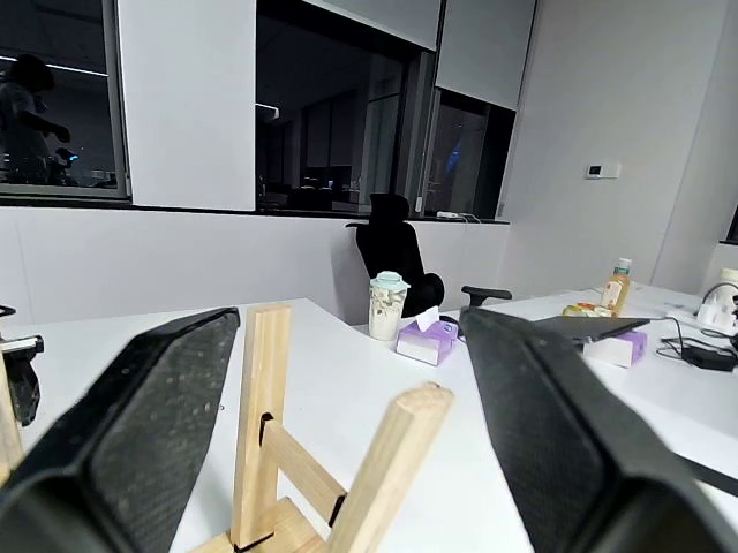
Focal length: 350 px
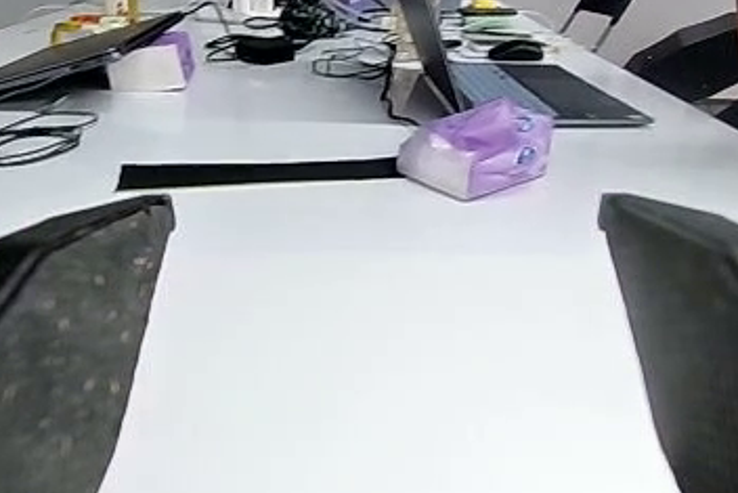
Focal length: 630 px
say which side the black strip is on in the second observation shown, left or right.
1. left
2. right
1.
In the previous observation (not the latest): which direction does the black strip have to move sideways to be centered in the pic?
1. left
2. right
1.
